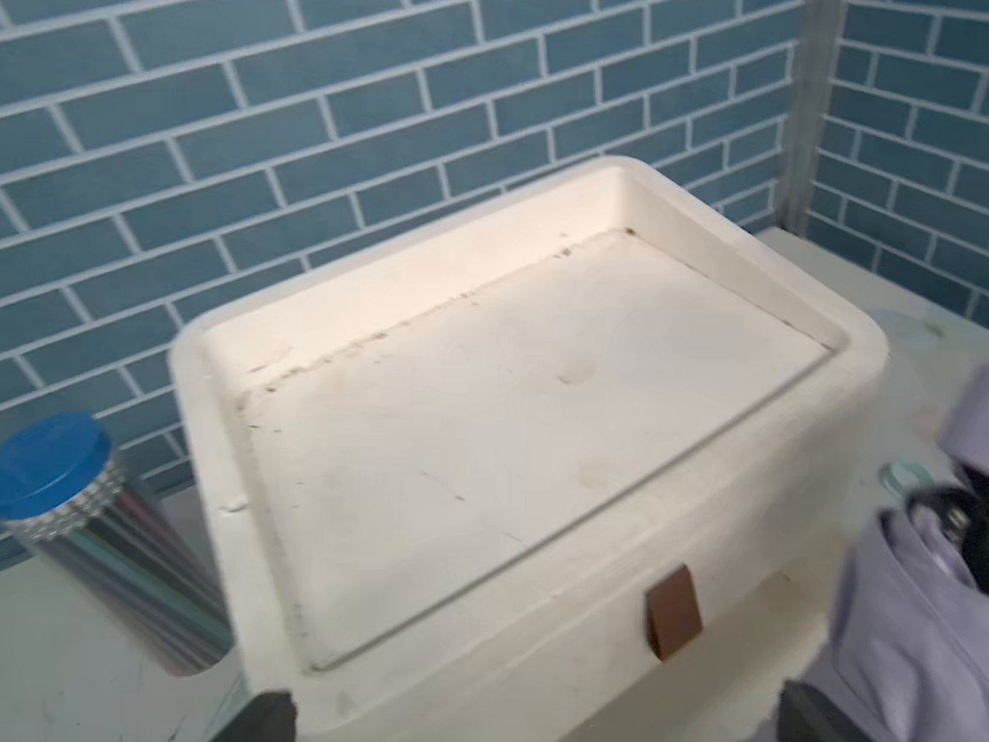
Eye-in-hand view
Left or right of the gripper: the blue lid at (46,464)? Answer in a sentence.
To bring the tool in line with the blue lid at (46,464), nudge it left.

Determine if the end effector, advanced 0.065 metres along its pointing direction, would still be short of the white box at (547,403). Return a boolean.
true

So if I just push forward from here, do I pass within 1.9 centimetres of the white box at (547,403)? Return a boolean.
false

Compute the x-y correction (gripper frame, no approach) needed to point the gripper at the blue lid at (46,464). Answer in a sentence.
The in-plane displacement from the gripper axis to the blue lid at (46,464) amounts to 278 millimetres to the left and 108 millimetres down.

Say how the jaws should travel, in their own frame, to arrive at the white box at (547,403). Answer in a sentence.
The hand-frame displacement from the fingertips to the white box at (547,403) is 7 millimetres to the right, 40 millimetres down and 157 millimetres forward.

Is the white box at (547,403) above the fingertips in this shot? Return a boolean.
True.

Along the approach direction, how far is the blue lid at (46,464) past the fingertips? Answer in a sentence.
The fingertips would draw level with the blue lid at (46,464) after a forward move of 211 millimetres.

